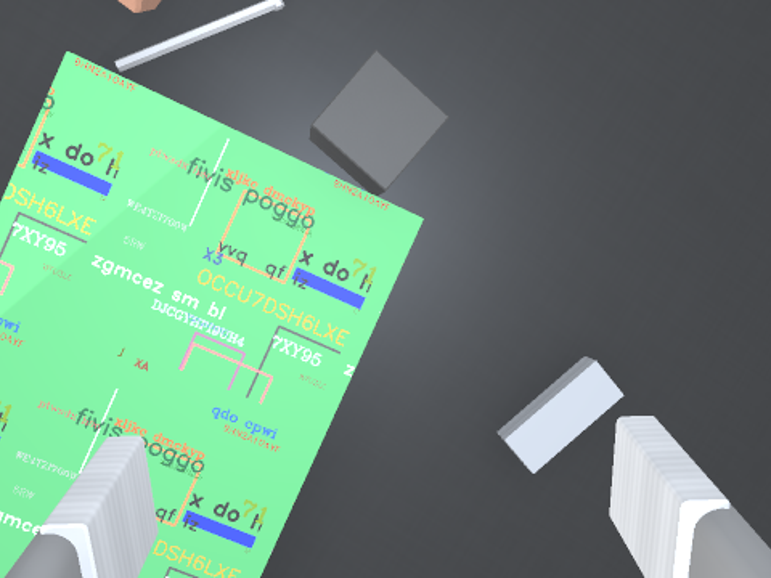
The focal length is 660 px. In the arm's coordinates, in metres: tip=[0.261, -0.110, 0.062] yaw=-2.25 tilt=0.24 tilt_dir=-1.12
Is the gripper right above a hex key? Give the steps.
Hex key: at (198, 34)
Going straight down, the gripper lands at: (343, 365)
Gap right in the image ≈ -0.056 m
Gap up in the image ≈ 0.145 m
Image right, in the arm's axes = (cos(yaw), sin(yaw)) = (cos(-2.25), sin(-2.25)) = (-0.628, -0.778)
Image up, in the arm's axes = (-sin(yaw), cos(yaw)) = (0.778, -0.628)
Move = gap right × image right + gap up × image up = -0.056 × (-0.628, -0.778) + 0.145 × (0.778, -0.628) = (0.148, -0.047) m
Goal = tip + move = (0.261, -0.110) + (0.148, -0.047) = (0.409, -0.157) m
Distance to move = √(0.148² + (-0.047)²) = 0.155 m
Lined up (within 0.02 m)? 0.155 ≥ 0.02, so no
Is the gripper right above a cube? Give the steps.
Cube: at (376, 124)
Going straight down, the gripper lands at: (343, 365)
Gap right in the image ≈ 0.018 m
Gap up in the image ≈ 0.099 m
Image right, in the arm's axes = (cos(yaw), sin(yaw)) = (cos(-2.25), sin(-2.25)) = (-0.628, -0.778)
Image up, in the arm's axes = (-sin(yaw), cos(yaw)) = (0.778, -0.628)
Move = gap right × image right + gap up × image up = 0.018 × (-0.628, -0.778) + 0.099 × (0.778, -0.628) = (0.066, -0.076) m
Goal = tip + move = (0.261, -0.110) + (0.066, -0.076) = (0.327, -0.186) m
Distance to move = √(0.066² + (-0.076)²) = 0.101 m
Lined up (within 0.02 m)? 0.101 ≥ 0.02, so no
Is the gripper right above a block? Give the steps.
Block: at (559, 413)
Going straight down, the gripper lands at: (343, 365)
Gap right in the image ≈ 0.103 m
Gap up in the image ≈ -0.032 m
Image right, in the arm's axes = (cos(yaw), sin(yaw)) = (cos(-2.25), sin(-2.25)) = (-0.628, -0.778)
Image up, in the arm's axes = (-sin(yaw), cos(yaw)) = (0.778, -0.628)
Move = gap right × image right + gap up × image up = 0.103 × (-0.628, -0.778) + (-0.032) × (0.778, -0.628) = (-0.090, -0.060) m
Goal = tip + move = (0.261, -0.110) + (-0.090, -0.060) = (0.171, -0.170) m
Distance to move = √((-0.090)² + (-0.060)²) = 0.108 m
Lined up (within 0.02 m)? 0.108 ≥ 0.02, so no
